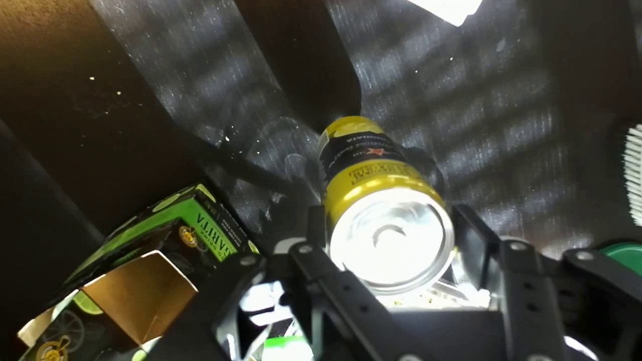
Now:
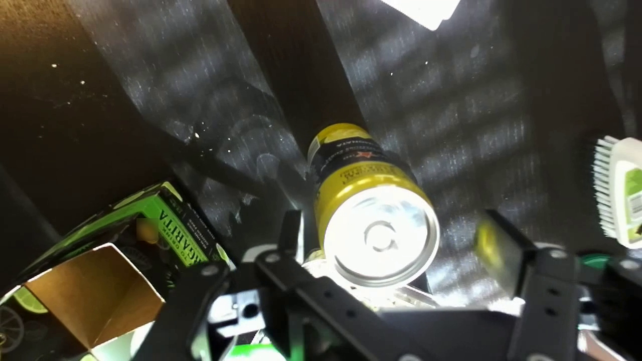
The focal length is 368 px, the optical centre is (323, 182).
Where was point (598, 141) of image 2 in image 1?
[629, 130]
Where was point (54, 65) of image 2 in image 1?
[92, 78]
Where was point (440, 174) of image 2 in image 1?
[465, 168]
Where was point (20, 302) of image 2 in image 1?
[79, 305]
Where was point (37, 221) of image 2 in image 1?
[82, 224]
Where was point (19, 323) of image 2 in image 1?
[80, 324]
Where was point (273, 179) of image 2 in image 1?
[301, 178]
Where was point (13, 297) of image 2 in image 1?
[72, 301]
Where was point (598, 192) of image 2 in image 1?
[628, 182]
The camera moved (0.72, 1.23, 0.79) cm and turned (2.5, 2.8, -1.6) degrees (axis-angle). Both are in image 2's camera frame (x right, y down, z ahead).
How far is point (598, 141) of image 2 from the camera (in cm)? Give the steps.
Match in image 1: (629, 130)
Lens distortion: small
With the camera's turn undone = (629, 130) rotated by (-2.5, -2.8, 1.6) degrees = (599, 156)
Disparity in y = 156 - 141 = 15 px
Pixels from centre = 156 - 182 = -26 px
Depth = (focal length * move down - pixels from centre * move ahead) / disparity = (368 * 1.23 - (-26) * 0.79) / 15 = (452.64 - (-20.54)) / 15 = 473.18 / 15 = 31.5 cm
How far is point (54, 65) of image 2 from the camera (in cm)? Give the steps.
Match in image 1: (92, 78)
Lens distortion: small
With the camera's turn undone = (92, 78) rotated by (-2.5, -2.8, 1.6) degrees = (72, 85)
Disparity in y = 85 - 65 = 20 px
Pixels from centre = 85 - 182 = -97 px
Depth = (focal length * move down - pixels from centre * move ahead) / disparity = (368 * 1.23 - (-97) * 0.79) / 20 = (452.64 - (-76.63)) / 20 = 529.27 / 20 = 26.5 cm
